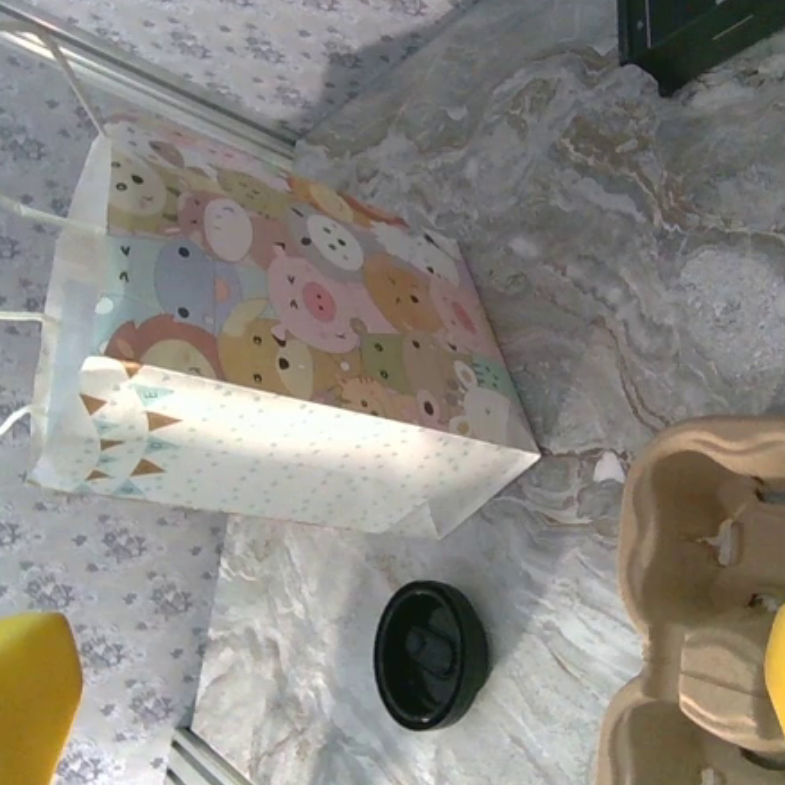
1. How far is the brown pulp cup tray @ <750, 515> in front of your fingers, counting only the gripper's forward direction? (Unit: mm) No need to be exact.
194
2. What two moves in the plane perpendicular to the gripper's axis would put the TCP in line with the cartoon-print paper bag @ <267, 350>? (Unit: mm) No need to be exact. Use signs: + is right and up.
[-72, -62]
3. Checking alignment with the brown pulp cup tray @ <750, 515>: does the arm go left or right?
right
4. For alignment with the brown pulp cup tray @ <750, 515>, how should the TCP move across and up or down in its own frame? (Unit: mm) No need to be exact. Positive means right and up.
[154, -123]
